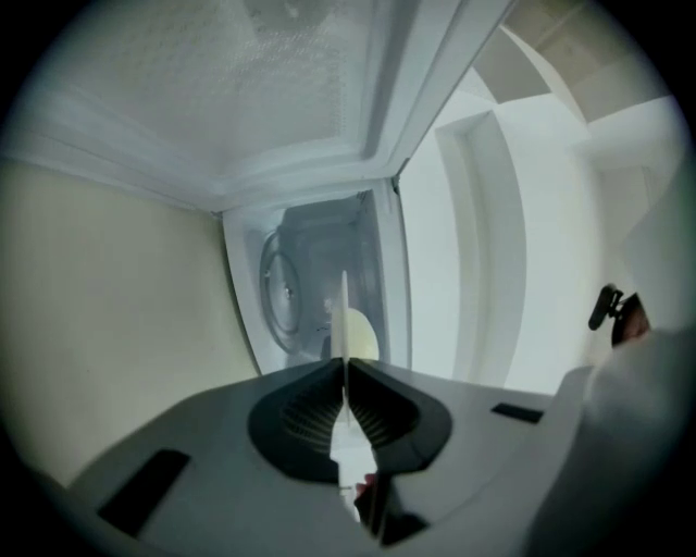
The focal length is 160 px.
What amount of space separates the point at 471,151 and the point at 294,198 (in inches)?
28.71

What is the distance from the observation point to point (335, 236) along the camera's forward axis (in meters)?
0.441

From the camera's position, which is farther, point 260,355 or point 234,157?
point 260,355

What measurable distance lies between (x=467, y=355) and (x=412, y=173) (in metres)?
0.744

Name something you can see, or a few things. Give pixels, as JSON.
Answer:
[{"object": "plate", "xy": [344, 317]}, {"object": "food", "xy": [362, 335]}, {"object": "glass turntable", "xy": [286, 291]}]

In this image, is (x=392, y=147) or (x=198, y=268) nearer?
(x=392, y=147)

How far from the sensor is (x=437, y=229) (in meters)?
0.497

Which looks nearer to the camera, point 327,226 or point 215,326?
point 215,326

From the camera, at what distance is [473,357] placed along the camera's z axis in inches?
22.71

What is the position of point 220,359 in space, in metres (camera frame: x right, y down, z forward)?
(-0.179, 0.115, 0.180)

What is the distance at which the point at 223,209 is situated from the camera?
188 millimetres

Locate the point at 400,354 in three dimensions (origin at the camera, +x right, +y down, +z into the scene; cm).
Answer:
(7.6, 11.3, 22.3)

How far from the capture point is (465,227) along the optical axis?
500 mm

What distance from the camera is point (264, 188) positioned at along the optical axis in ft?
0.549

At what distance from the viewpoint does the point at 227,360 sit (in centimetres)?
19.5

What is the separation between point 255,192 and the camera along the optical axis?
16.9 cm

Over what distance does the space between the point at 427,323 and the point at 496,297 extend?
11.56 inches

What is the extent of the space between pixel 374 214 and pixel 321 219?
23.8cm
